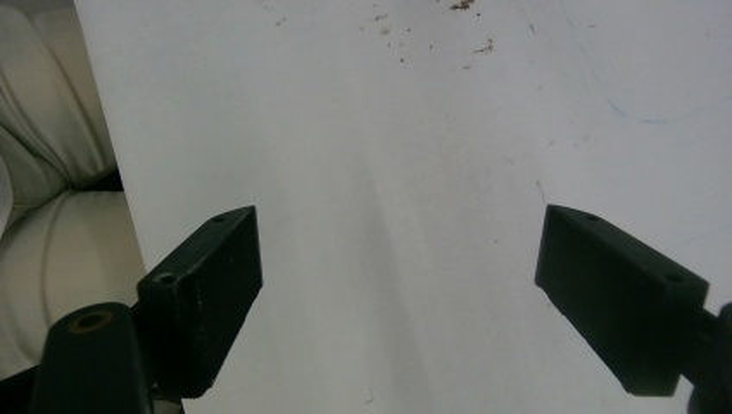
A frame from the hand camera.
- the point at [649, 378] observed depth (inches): 2.8
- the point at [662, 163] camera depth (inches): 9.1
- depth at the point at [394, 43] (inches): 9.4
